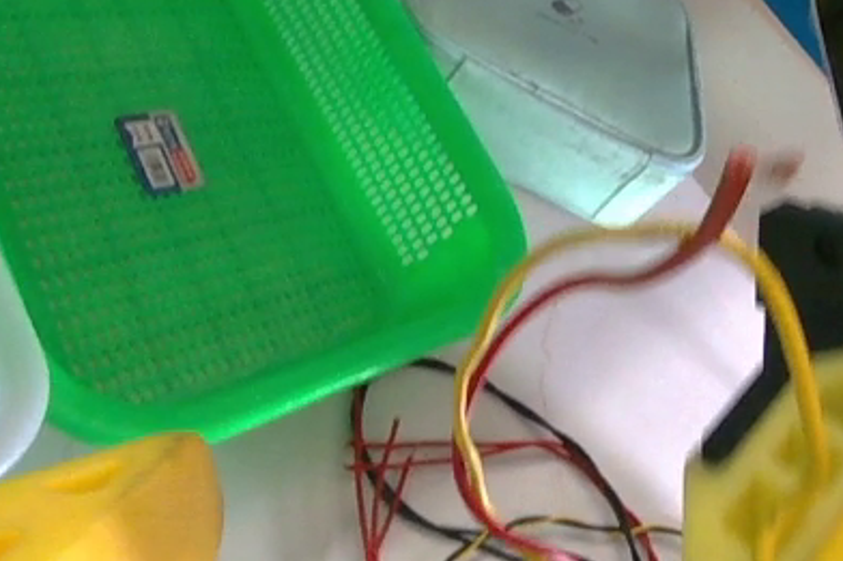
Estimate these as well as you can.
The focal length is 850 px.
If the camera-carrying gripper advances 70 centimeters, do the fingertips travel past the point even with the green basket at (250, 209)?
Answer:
yes
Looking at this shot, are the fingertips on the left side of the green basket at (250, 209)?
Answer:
no
